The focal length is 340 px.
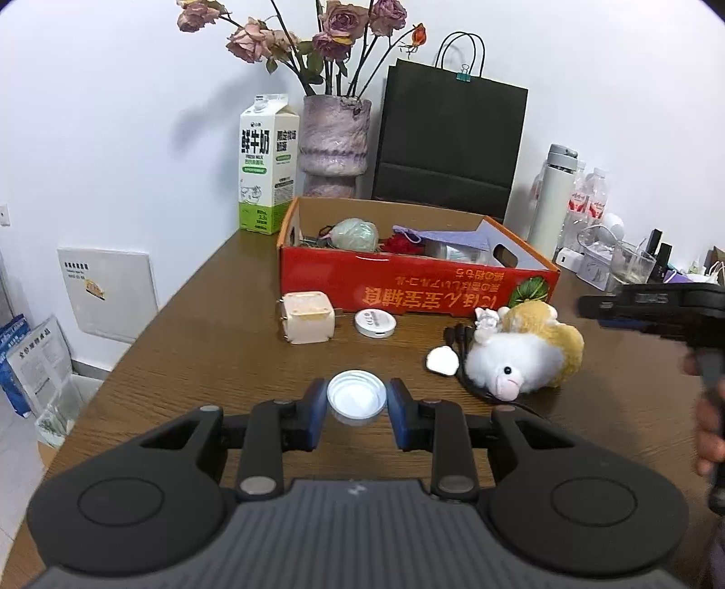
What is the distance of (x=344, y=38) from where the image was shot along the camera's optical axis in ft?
1.23

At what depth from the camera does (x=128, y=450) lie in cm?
6.1

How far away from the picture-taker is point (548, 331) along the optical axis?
0.858 ft

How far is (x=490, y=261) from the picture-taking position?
1.602ft

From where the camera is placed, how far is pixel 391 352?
30.5cm

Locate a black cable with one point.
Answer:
(457,338)

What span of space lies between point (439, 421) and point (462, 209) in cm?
56.3

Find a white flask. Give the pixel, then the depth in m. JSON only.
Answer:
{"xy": [552, 202], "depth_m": 0.536}

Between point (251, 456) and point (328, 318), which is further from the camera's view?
point (328, 318)

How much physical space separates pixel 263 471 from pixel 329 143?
55.3 cm

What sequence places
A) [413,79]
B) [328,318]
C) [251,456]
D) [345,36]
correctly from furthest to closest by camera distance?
1. [413,79]
2. [345,36]
3. [328,318]
4. [251,456]

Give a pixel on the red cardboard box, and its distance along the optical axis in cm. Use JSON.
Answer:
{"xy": [407, 290], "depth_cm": 34.2}

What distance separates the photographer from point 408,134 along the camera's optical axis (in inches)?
20.80

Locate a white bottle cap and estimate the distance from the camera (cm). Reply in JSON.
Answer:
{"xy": [356, 401], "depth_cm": 13.4}

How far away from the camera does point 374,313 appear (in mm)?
340

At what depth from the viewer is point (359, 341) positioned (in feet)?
1.02

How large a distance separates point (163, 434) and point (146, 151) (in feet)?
2.71

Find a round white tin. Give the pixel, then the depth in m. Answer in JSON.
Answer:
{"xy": [374, 323], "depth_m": 0.327}

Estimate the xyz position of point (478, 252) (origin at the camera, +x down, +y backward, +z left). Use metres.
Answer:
(-0.072, -0.464, -0.171)

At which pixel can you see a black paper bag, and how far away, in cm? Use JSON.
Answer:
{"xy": [448, 136], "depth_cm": 52.6}

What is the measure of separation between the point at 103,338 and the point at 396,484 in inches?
49.54

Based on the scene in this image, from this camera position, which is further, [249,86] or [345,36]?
[249,86]

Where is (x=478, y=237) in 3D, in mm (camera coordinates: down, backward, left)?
(-98, -477, -178)
